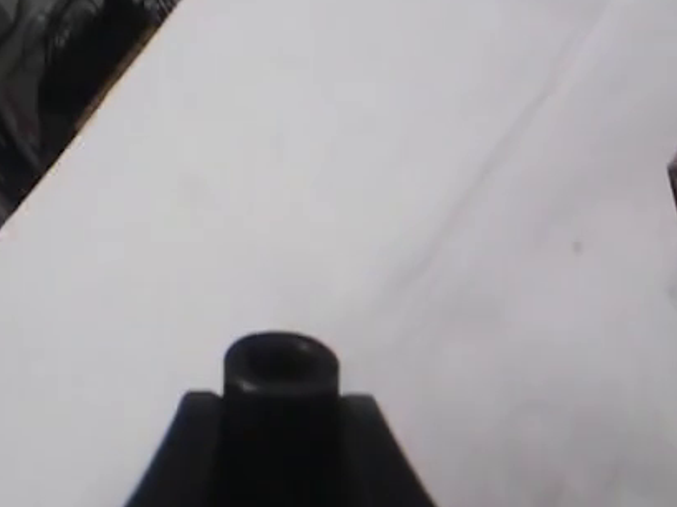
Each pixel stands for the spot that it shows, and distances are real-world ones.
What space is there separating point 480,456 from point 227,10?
39.9 cm

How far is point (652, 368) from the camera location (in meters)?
0.324

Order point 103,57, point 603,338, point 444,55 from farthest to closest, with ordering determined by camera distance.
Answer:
1. point 103,57
2. point 444,55
3. point 603,338

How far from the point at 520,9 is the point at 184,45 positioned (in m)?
0.267

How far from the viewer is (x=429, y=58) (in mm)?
474

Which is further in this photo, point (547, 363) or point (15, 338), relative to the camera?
point (15, 338)

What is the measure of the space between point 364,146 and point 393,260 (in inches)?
3.26

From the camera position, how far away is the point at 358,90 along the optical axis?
1.607 ft

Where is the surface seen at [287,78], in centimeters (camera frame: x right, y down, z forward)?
(-3.3, -11.4, 52.9)

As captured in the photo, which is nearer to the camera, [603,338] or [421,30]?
[603,338]

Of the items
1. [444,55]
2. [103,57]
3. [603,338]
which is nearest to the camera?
[603,338]

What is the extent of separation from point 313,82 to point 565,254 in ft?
0.704

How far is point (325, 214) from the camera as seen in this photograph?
45.1cm

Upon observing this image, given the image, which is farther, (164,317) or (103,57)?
(103,57)

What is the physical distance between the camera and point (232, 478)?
0.101 metres

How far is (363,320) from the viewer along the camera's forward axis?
15.81 inches

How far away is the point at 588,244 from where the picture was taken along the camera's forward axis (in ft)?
1.197

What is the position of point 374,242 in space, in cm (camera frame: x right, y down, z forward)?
(1.9, -0.6, 42.3)

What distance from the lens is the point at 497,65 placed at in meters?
0.446

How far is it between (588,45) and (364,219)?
0.471 feet

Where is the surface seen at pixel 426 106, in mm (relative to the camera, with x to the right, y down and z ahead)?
(49, -81, 455)

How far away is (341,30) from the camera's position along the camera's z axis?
526 millimetres

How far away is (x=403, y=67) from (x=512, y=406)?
221 mm
